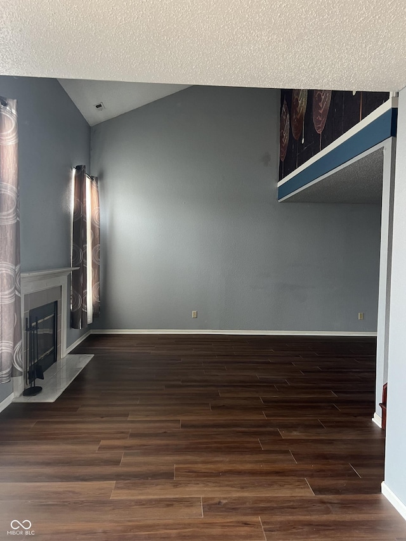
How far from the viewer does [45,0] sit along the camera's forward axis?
1.35 meters

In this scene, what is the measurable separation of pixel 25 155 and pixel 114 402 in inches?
93.6

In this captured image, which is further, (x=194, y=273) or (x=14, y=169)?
(x=194, y=273)

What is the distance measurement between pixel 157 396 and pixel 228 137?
4.33m

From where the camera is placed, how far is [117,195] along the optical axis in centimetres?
624

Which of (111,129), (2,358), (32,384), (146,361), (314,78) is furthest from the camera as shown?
(111,129)

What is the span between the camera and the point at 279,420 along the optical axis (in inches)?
123

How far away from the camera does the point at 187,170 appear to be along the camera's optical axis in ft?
20.6

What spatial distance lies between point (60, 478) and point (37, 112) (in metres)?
3.30

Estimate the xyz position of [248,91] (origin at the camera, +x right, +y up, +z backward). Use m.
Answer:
(0.74, 2.87, -6.32)

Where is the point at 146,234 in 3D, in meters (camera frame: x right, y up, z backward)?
(-0.89, 0.56, -6.28)

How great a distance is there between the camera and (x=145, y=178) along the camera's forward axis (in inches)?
247

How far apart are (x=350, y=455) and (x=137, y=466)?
4.51 ft

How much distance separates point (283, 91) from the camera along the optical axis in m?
6.08

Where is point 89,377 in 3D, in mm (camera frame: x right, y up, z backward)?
(-1191, -1115, -4137)

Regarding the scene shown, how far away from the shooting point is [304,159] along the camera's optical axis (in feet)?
16.2

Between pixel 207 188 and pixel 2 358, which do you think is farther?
pixel 207 188

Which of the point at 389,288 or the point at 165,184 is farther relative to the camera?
the point at 165,184

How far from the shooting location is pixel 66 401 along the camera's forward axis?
344 cm

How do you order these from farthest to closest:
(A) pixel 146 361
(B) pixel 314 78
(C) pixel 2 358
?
(A) pixel 146 361, (C) pixel 2 358, (B) pixel 314 78

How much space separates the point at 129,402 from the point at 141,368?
3.36 ft

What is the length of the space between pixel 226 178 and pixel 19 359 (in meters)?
4.31

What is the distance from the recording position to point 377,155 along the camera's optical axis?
3.29m
